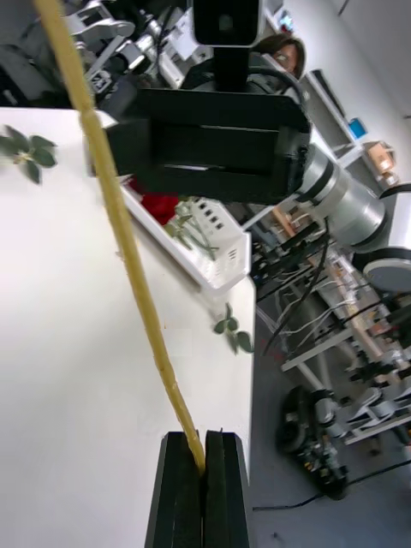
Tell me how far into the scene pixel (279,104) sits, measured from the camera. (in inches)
around 7.5 inches
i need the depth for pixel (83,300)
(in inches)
around 18.9 inches
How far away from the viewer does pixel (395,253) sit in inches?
around 17.4 inches
